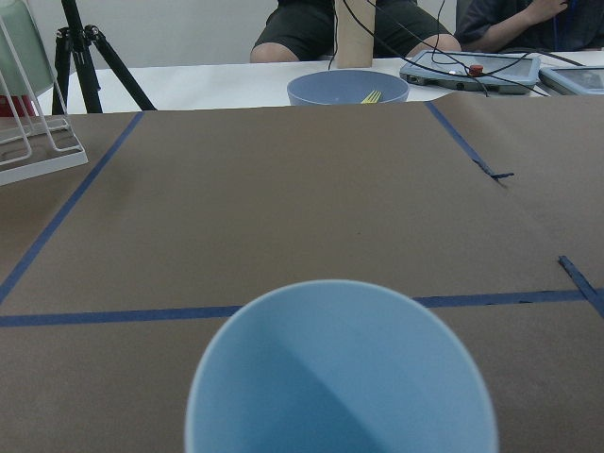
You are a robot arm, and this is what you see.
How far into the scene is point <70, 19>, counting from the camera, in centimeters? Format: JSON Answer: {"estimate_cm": 68.9}
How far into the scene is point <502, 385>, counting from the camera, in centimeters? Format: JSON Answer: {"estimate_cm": 23.7}
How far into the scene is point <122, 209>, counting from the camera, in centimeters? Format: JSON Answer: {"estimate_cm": 39.8}
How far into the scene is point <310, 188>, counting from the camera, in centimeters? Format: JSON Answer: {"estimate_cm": 42.2}
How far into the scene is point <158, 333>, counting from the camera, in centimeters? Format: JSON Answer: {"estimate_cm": 27.5}
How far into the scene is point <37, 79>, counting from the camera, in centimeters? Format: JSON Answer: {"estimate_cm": 46.5}
